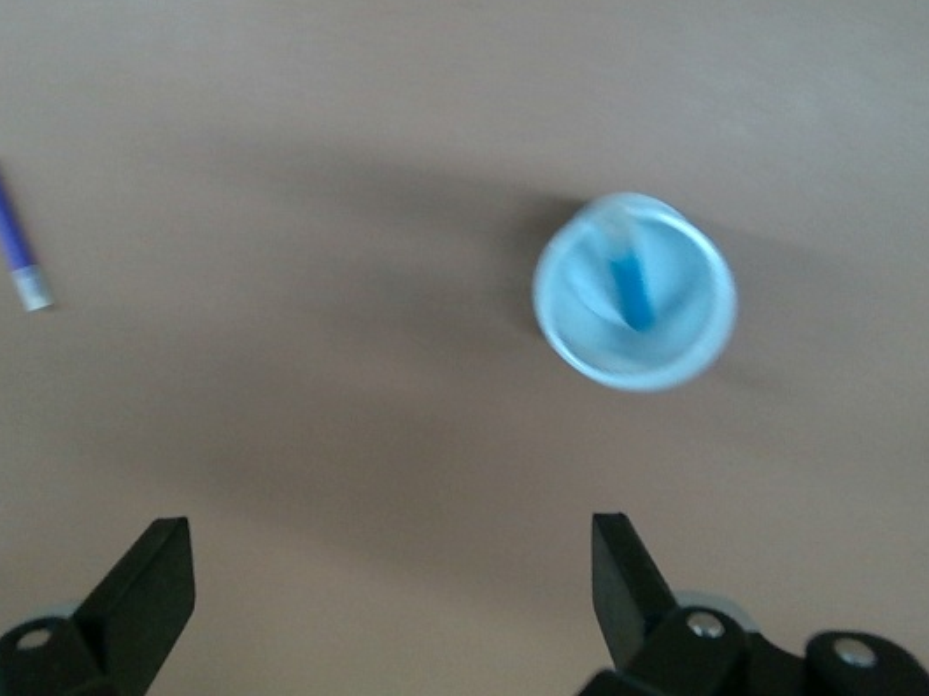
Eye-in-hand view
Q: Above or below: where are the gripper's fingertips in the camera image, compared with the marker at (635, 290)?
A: Below.
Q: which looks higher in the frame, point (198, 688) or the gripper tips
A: The gripper tips.
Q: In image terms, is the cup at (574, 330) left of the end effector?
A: No.
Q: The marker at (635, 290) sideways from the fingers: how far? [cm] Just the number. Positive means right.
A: +12.2
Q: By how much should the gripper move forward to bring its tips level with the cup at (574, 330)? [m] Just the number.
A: 0.213
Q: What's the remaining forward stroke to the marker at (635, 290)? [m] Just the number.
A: 0.212
